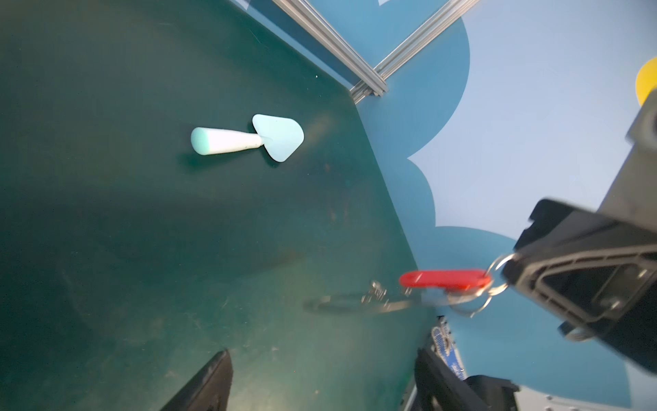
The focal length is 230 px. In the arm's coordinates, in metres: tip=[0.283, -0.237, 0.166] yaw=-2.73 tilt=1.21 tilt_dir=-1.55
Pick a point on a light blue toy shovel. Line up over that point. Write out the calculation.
Light blue toy shovel: pixel (279, 134)
Spot straight below the gripper: (181, 374)
Error right in the image ≈ 0.040 m
Error up in the image ≈ 0.294 m
Image right, in the arm's axes = (cos(yaw), sin(yaw)) = (cos(-2.73), sin(-2.73)) = (-0.916, -0.400)
Image up, in the arm's axes = (-sin(yaw), cos(yaw)) = (0.400, -0.916)
Move = error right * image right + error up * image up = 0.040 * (-0.916, -0.400) + 0.294 * (0.400, -0.916) = (0.081, -0.285) m
Target = tip + move = (0.283, -0.237) + (0.081, -0.285) = (0.364, -0.522) m
Length of the move = sqrt(0.081^2 + (-0.285)^2) = 0.296 m
Lined up before moving (within 0.02 m)? 0.296 >= 0.02, so no
